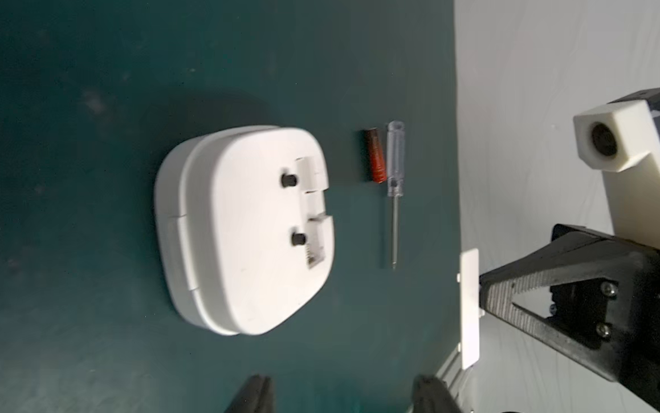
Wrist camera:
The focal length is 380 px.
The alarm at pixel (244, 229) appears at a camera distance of 167 mm.
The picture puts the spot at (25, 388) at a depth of 133 mm.
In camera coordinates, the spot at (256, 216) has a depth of 173 mm.
